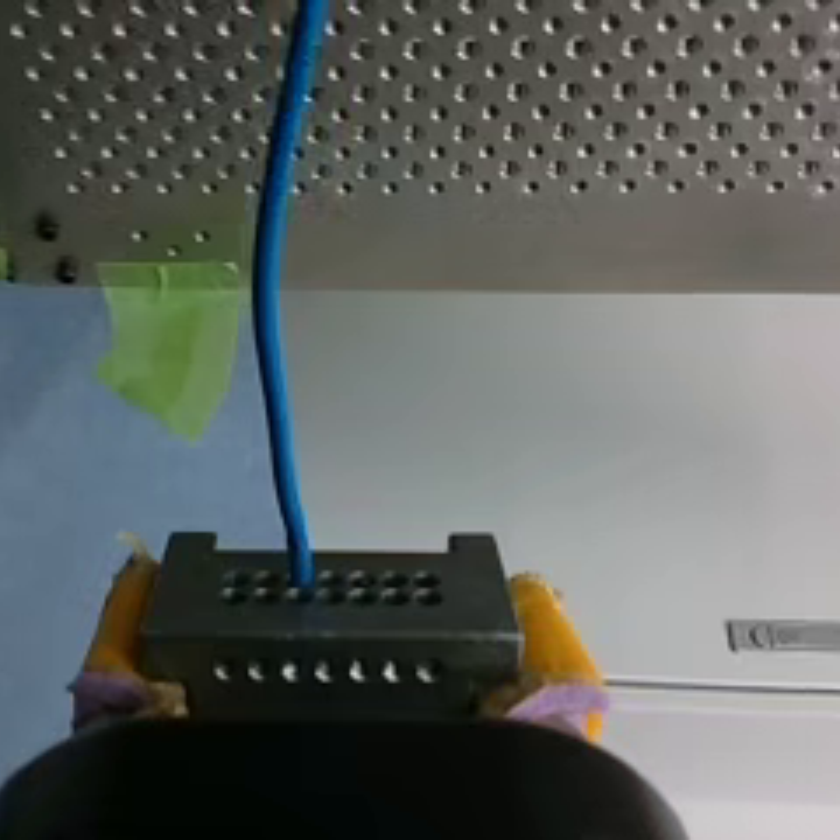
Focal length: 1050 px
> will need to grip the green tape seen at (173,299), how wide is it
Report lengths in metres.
0.065 metres
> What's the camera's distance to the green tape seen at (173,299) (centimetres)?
53.2 centimetres
